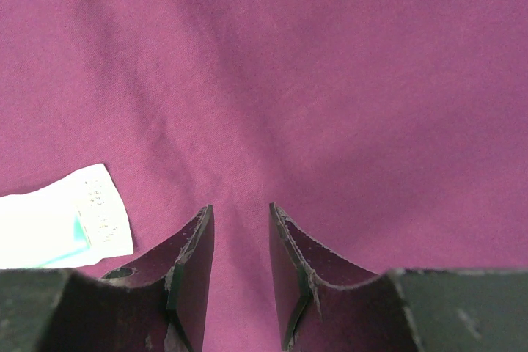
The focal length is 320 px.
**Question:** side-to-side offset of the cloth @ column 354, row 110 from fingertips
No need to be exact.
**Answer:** 68 mm to the right

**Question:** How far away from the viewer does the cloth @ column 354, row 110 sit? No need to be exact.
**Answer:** 190 mm

